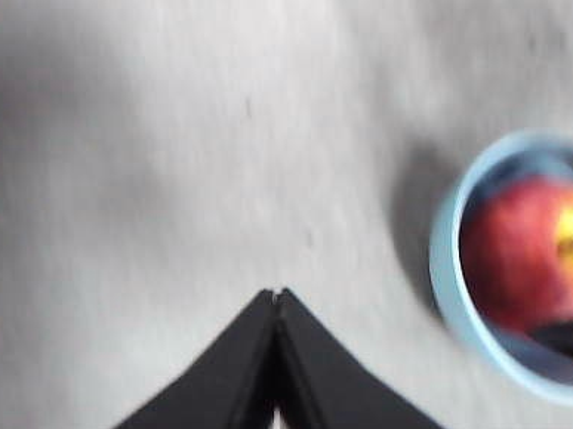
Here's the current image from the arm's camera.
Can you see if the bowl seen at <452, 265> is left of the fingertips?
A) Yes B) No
B

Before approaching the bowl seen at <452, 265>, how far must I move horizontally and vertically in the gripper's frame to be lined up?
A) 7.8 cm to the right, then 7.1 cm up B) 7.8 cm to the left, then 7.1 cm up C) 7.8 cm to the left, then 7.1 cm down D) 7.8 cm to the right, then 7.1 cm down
D

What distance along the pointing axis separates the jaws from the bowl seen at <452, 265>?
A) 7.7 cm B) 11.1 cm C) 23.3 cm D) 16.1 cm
D

